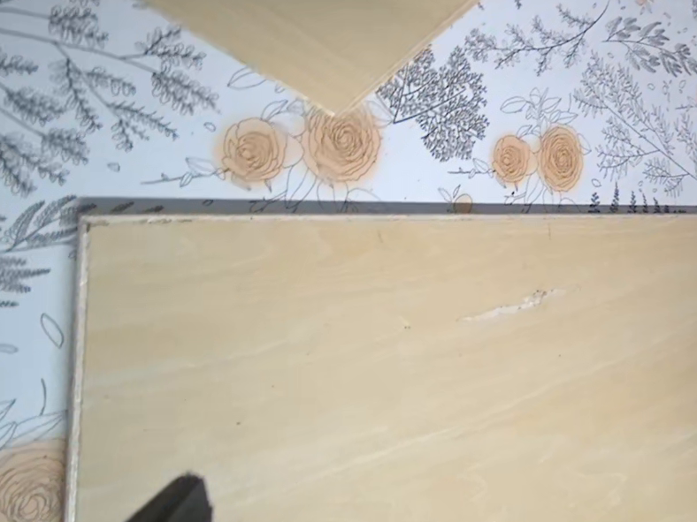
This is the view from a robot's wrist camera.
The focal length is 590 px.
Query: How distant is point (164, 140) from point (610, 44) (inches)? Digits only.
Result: 11.2
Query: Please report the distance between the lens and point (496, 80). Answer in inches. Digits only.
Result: 13.0
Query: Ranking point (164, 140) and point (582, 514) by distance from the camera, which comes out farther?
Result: point (582, 514)
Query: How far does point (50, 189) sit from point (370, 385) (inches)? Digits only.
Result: 6.1
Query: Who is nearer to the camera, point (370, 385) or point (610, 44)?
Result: point (370, 385)
